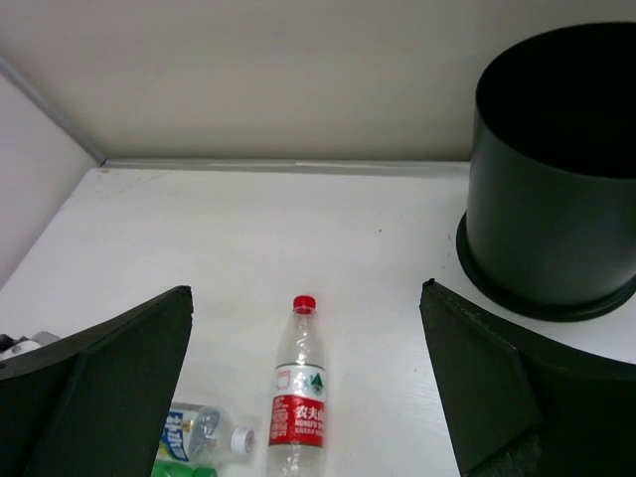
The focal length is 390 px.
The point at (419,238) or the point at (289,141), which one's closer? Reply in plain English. Comparing the point at (289,141) with the point at (419,238), the nearer to the camera is the point at (419,238).
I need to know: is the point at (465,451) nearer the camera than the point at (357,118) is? yes
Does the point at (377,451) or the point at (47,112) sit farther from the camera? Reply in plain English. Of the pair the point at (377,451) and the point at (47,112), the one farther out is the point at (47,112).
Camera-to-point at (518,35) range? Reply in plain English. Seen from the camera, the point at (518,35) lies at a depth of 50.6 cm.
